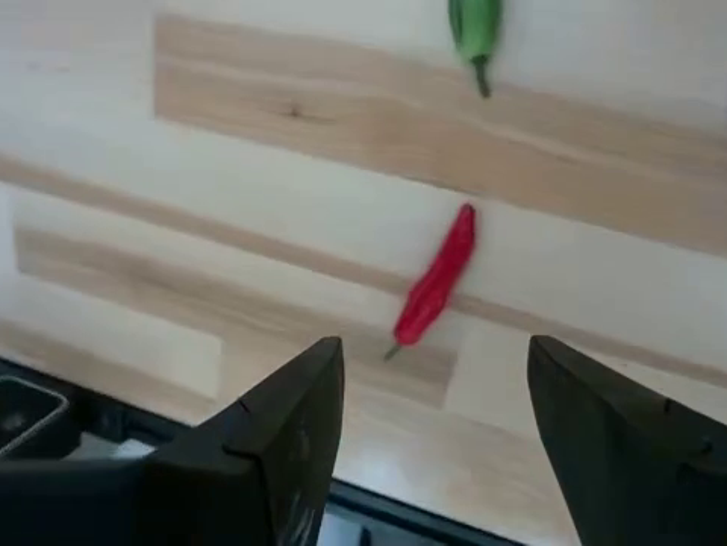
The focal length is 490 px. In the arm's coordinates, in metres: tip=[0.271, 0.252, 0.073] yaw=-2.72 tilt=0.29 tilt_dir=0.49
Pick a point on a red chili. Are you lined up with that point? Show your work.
Red chili: pixel (430, 293)
Spot straight below the gripper: (479, 256)
Error right in the picture: about -0.015 m
Error up in the picture: about -0.012 m
Picture right, in the arm's axes = (cos(yaw), sin(yaw)) = (cos(-2.72), sin(-2.72)) = (-0.912, -0.409)
Picture up, in the arm's axes = (-sin(yaw), cos(yaw)) = (0.409, -0.912)
Move = error right * picture right + error up * picture up = -0.015 * (-0.912, -0.409) + (-0.012) * (0.409, -0.912) = (0.009, 0.017) m
New position = tip + move = (0.271, 0.252) + (0.009, 0.017) = (0.280, 0.269) m
Length of the move = sqrt(0.009^2 + 0.017^2) = 0.019 m
Lined up (within 0.02 m)? 0.019 < 0.02, so yes
